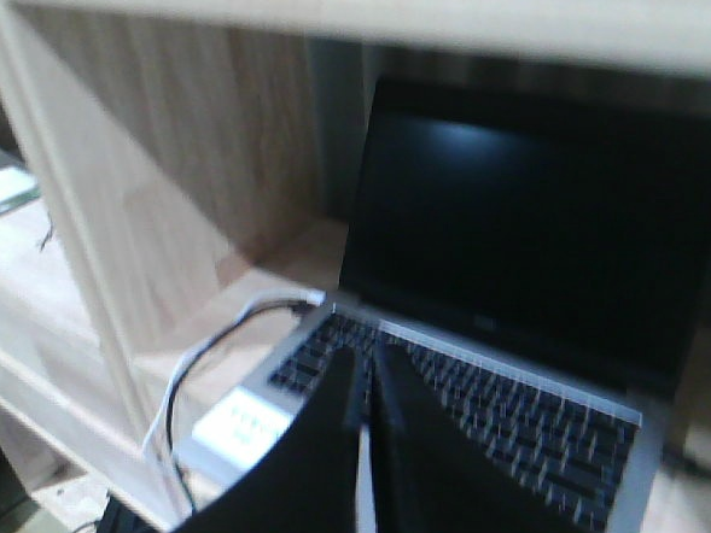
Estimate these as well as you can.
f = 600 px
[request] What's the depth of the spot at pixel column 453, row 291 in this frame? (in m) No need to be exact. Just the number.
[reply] 0.54
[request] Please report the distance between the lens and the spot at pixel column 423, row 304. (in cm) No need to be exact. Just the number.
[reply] 56
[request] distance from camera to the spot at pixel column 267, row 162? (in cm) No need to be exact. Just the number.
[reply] 64
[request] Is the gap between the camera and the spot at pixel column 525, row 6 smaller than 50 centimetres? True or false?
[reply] true
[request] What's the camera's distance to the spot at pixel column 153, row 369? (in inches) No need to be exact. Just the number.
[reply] 22
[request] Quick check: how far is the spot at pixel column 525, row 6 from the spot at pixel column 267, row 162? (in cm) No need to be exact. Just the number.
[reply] 46
